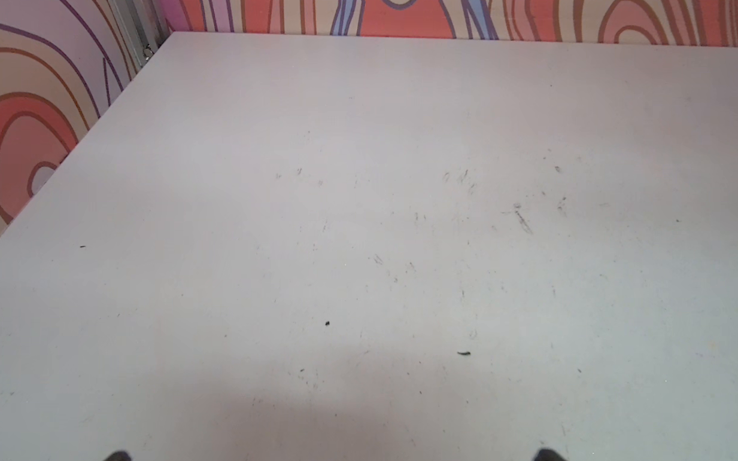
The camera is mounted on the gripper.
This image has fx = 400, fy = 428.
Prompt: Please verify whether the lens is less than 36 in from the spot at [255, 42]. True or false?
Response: True

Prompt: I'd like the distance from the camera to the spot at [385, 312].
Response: 7.8 in from the camera.

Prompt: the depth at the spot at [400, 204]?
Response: 9.7 in, roughly.

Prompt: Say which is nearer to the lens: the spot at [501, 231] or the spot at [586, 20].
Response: The spot at [501, 231] sits closer.

